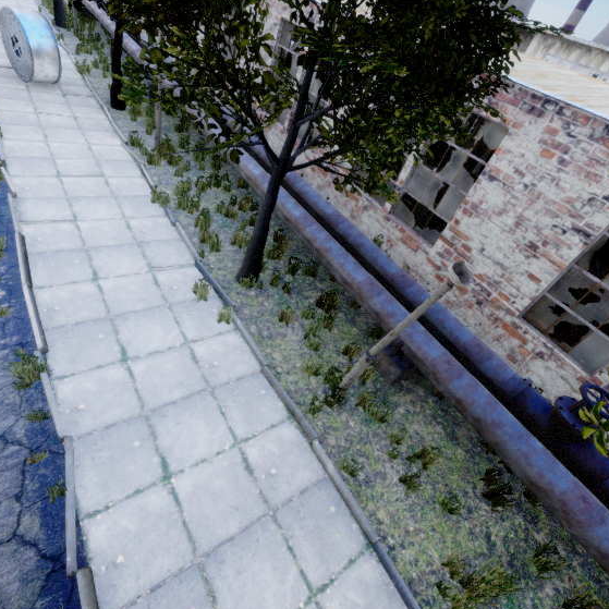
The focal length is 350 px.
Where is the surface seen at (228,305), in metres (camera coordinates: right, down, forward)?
(-1.43, 0.01, 6.51)

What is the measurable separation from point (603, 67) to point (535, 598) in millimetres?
29908

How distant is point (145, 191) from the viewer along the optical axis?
9198 mm

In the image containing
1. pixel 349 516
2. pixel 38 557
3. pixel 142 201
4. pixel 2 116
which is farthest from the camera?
pixel 2 116

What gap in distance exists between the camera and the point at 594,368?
7.56m

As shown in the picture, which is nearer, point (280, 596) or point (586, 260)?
point (280, 596)

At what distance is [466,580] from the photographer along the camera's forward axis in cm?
466

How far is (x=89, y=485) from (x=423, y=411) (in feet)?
17.8

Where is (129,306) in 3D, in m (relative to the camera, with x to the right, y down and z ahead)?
(-3.21, 0.03, 6.34)

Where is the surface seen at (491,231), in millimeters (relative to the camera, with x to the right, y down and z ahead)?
(4269, -1676, 7955)

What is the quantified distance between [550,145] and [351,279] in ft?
15.2

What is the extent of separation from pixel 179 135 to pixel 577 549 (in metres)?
15.0

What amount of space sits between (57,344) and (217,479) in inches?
128

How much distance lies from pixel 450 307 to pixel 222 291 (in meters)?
5.87

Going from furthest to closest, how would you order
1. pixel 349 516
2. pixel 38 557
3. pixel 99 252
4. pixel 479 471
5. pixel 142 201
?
pixel 142 201
pixel 99 252
pixel 479 471
pixel 349 516
pixel 38 557

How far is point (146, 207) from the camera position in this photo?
28.5 ft

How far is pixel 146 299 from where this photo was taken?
6.59 m

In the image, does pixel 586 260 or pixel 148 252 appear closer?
pixel 148 252

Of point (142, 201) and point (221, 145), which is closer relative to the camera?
point (221, 145)

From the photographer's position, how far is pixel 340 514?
4932 mm

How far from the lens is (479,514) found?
5.57 m

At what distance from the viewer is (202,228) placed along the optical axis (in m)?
8.66

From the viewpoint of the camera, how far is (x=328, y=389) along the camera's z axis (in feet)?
20.9
